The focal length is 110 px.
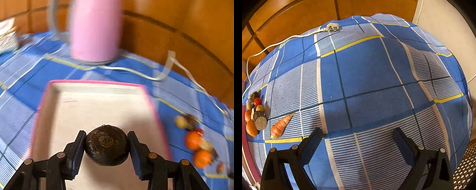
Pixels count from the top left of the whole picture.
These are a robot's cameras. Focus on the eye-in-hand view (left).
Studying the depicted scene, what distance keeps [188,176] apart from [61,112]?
194mm

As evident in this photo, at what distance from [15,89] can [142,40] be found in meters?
0.44

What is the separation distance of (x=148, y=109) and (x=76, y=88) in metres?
0.14

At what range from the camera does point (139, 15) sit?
1.093 ft

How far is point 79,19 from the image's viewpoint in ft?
0.68

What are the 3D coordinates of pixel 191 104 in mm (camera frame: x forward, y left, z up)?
(299, -238, -26)

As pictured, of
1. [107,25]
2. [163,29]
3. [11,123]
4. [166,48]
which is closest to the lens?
[11,123]

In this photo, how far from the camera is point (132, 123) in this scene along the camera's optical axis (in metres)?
0.20

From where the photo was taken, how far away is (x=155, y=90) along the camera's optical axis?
28.3cm

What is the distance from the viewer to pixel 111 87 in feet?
0.71

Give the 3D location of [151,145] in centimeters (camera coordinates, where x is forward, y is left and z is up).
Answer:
(16.9, -6.0, -8.3)

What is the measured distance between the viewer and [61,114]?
0.570 ft

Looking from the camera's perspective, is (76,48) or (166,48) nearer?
(76,48)

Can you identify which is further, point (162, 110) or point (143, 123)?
point (162, 110)

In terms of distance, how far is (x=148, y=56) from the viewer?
0.42 metres

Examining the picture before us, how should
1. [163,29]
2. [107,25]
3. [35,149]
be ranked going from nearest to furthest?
[35,149]
[107,25]
[163,29]

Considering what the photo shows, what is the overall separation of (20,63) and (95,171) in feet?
1.22

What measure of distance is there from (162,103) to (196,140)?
0.12 m

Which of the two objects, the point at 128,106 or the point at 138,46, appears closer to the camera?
the point at 128,106

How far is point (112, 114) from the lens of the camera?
19.8 cm

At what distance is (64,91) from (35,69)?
14.0 centimetres

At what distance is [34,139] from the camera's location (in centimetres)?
10.8

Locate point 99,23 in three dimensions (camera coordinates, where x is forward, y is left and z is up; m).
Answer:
(0.218, 0.035, 0.165)
